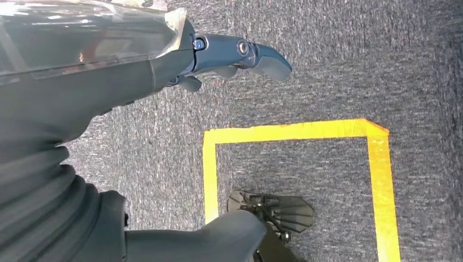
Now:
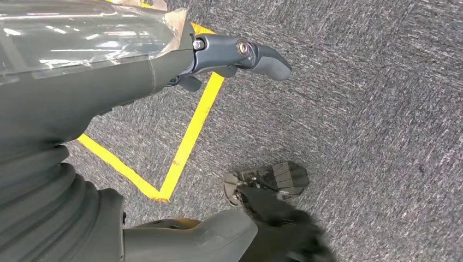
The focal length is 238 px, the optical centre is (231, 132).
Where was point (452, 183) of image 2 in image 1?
out of view
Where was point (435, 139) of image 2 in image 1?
out of view
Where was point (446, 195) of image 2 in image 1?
out of view
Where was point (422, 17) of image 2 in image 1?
out of view
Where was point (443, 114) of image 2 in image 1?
out of view
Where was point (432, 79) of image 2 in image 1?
out of view
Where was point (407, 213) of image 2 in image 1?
out of view
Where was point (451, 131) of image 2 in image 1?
out of view
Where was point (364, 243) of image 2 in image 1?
out of view
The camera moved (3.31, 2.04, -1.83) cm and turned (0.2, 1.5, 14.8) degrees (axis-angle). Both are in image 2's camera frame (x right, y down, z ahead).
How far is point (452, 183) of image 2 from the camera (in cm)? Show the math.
Match in image 1: out of view, so can't triangulate
Depth: about 26.0 cm
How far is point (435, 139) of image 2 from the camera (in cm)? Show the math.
Match in image 1: out of view, so can't triangulate
Depth: about 26.1 cm
